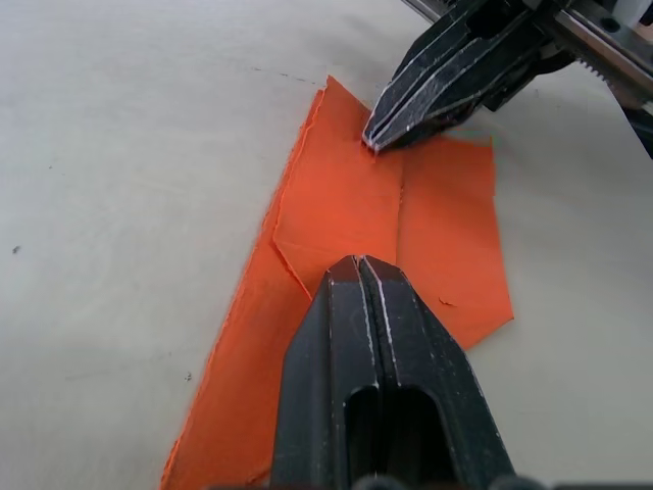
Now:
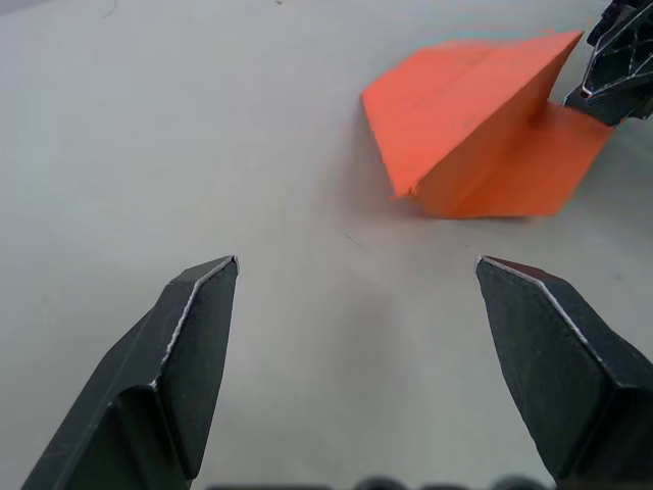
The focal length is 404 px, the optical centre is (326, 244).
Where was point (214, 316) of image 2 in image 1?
on the gripper
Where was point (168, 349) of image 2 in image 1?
on the gripper
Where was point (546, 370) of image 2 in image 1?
on the gripper
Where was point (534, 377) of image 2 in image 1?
on the gripper
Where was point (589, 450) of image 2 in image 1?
on the gripper
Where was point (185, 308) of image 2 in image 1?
on the gripper
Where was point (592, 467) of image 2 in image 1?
on the gripper
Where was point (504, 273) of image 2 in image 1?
on the gripper
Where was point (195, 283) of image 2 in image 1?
on the gripper
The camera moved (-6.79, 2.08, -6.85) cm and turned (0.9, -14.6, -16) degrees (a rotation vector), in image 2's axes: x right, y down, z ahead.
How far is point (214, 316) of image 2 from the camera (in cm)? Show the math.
Match in image 1: it moves with the camera, so can't triangulate
Depth ≈ 8.1 cm
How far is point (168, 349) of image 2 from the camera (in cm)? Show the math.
Match in image 1: it moves with the camera, so can't triangulate
Depth ≈ 6.0 cm
